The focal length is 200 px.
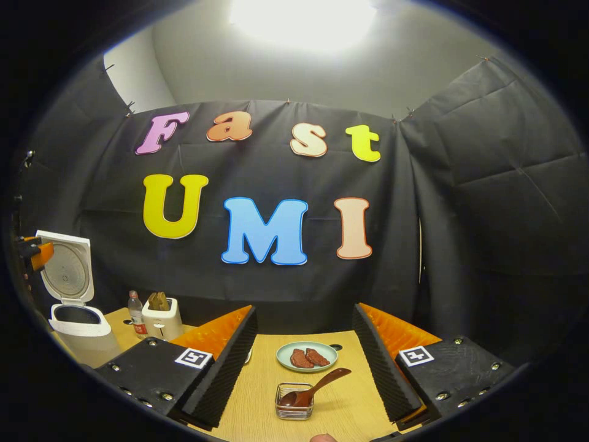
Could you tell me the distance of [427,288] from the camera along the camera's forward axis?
692 millimetres

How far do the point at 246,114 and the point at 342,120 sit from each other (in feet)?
1.78

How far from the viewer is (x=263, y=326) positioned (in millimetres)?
701

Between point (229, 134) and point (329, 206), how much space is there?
63.9 centimetres

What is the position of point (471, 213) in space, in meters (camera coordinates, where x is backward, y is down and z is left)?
(-0.547, -0.036, -0.700)

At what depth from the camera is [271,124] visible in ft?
2.98

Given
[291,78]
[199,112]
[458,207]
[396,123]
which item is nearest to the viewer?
[458,207]

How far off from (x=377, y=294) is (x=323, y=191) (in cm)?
57.9

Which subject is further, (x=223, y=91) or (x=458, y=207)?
(x=223, y=91)

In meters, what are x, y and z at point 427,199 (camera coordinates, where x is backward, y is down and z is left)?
(-0.806, -0.122, -0.653)

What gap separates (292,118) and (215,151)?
17.80 inches

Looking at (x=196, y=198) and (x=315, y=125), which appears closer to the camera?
(x=196, y=198)

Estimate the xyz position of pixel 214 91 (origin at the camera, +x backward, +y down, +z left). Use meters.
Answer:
(-1.781, -1.822, 1.021)

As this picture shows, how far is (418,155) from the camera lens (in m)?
0.89

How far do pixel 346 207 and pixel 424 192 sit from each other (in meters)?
0.43

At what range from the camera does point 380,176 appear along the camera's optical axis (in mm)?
910

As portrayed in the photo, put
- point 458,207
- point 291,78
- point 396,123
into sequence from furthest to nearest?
point 291,78 → point 396,123 → point 458,207

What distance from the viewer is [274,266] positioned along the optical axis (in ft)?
2.51

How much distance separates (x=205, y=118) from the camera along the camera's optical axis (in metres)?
0.87

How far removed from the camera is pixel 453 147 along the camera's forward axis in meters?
0.63

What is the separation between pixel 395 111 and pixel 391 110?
5.9cm

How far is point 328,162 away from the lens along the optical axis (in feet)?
2.94

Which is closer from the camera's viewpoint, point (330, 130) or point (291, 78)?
point (330, 130)
